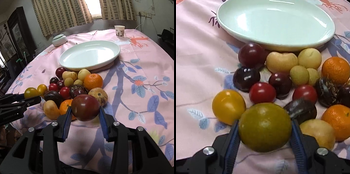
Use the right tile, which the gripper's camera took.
how wide the yellow-green fruit at (265, 126) is?
1) 22 mm
2) 39 mm
2) 39 mm
I want to know how far the yellow-green fruit at (265, 126) is from the camera.
1) 60 mm
2) 98 mm
2) 98 mm
